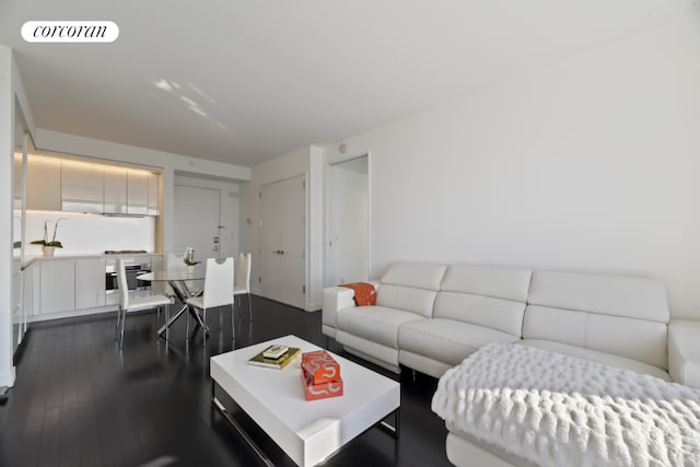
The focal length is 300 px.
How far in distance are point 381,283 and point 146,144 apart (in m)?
4.25

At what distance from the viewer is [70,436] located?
1714 mm

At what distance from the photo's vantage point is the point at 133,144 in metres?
4.64

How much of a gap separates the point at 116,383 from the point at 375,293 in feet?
7.77

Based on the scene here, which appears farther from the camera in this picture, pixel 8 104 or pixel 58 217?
pixel 58 217

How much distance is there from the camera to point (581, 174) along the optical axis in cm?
239

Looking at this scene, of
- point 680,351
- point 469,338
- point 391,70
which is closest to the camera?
point 680,351

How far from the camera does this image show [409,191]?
361 cm

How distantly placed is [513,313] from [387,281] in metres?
1.33

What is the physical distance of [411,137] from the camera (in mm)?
3580

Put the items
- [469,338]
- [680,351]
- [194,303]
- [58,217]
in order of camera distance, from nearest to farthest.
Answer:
[680,351]
[469,338]
[194,303]
[58,217]

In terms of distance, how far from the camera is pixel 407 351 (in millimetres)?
2359

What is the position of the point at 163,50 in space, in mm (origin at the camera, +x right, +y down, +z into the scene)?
(-1463, -1433, 2320)

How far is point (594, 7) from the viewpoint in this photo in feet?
6.29

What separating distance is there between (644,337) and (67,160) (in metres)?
6.74

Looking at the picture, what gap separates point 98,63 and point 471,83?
3.31 metres

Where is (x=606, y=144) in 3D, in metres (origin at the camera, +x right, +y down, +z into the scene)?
(1.97, -0.68, 2.28)

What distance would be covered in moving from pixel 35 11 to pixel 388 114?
9.84 feet

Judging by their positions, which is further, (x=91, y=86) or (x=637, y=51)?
(x=91, y=86)

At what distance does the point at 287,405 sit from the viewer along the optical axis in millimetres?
1441

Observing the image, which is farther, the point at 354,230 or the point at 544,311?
the point at 354,230

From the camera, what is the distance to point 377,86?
290 centimetres

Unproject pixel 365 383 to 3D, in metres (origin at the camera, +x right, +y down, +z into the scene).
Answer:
(0.09, 0.84, 1.65)
